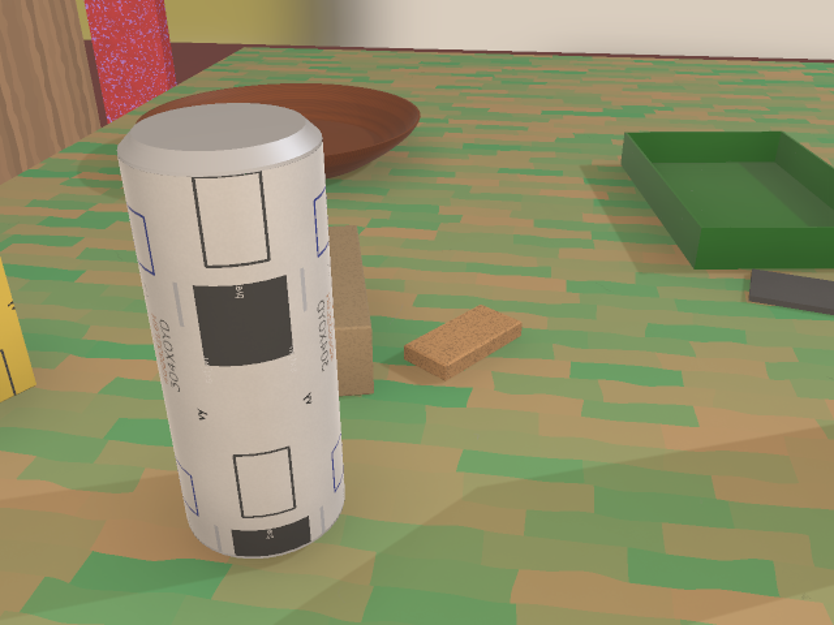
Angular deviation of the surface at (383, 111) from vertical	50 deg
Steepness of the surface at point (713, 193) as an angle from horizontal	0 deg
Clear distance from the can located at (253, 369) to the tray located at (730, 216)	24.9cm
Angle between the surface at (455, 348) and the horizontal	0 deg
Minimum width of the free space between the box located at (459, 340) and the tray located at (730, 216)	12.5cm
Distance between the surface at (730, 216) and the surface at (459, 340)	23.9cm
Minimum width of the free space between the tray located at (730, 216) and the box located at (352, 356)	18.3cm
